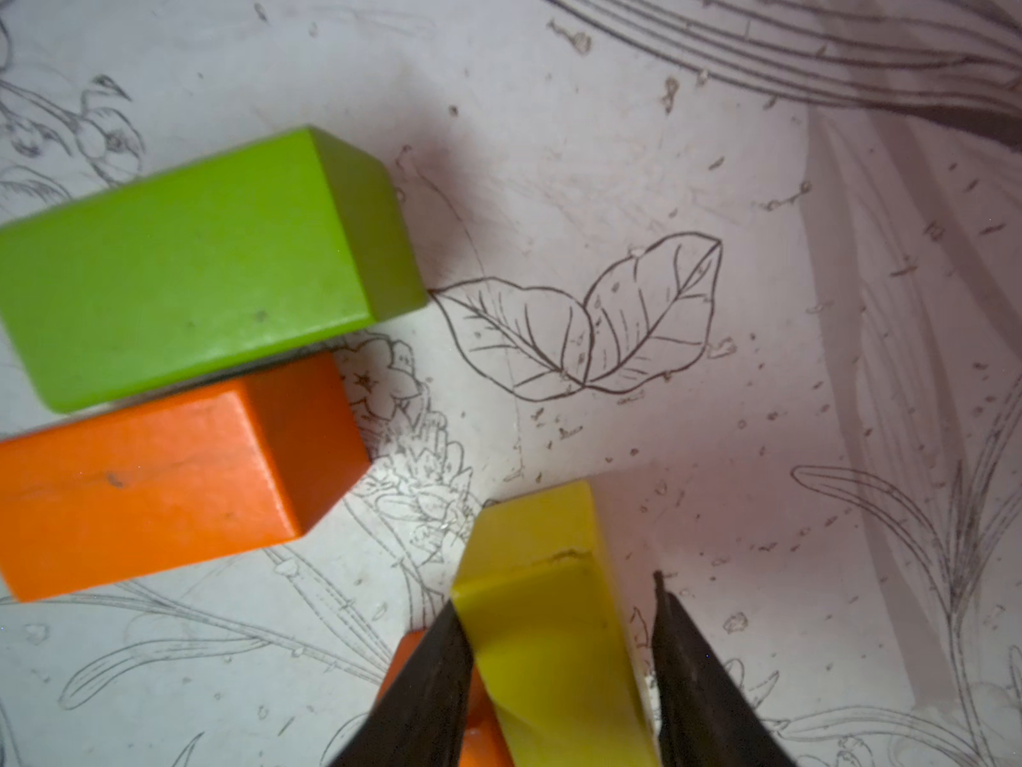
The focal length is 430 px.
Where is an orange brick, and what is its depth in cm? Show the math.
Position in the image: (199, 475)
Edges: (142, 404), (186, 563)
Span in pixels = sqrt((186 - 142)**2 + (563 - 404)**2) = 165 px
Real span ~ 2.9 cm
Distance = focal length * real span / span in pixels = 430 * 2.9 / 165 = 7.6 cm
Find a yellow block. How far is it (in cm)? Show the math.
Position in the image: (531, 584)
Edges: (476, 660), (621, 623)
Span in pixels = sqrt((621 - 476)**2 + (660 - 623)**2) = 150 px
Real span ~ 3.0 cm
Distance = focal length * real span / span in pixels = 430 * 3.0 / 150 = 8.6 cm
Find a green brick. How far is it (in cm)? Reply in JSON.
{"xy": [242, 257], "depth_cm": 6.9}
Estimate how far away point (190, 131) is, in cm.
9.2
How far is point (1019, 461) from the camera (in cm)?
10.7
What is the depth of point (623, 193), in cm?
9.5
